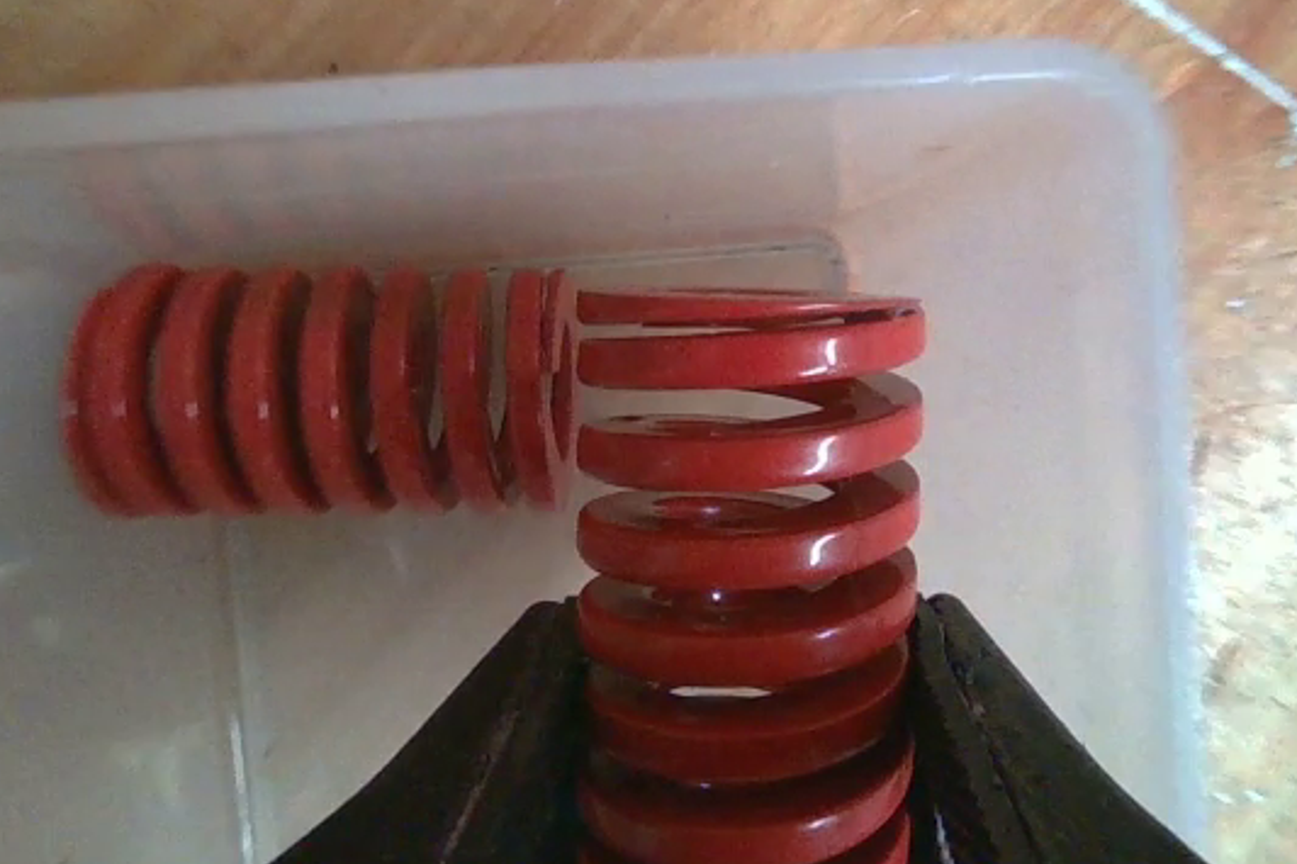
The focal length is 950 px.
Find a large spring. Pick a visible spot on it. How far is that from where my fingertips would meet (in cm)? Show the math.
Where the fingertips would meet: at (744, 642), depth ≈ 9.5 cm
Large spring: at (750, 602), depth ≈ 7.7 cm
Forward = object depth - fingertip depth = 7.7 - 9.5 = -1.8 cm
Right of the fingertips ≈ 0.0 cm
Down from the fingertips ≈ -1.0 cm
Distance = √(forward² + right² + down²) = √((-1.8)² + 0.0² + (-1.0)²) = 2.1 cm
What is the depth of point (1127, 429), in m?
0.142
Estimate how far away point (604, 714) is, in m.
0.075
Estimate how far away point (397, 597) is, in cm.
13.3
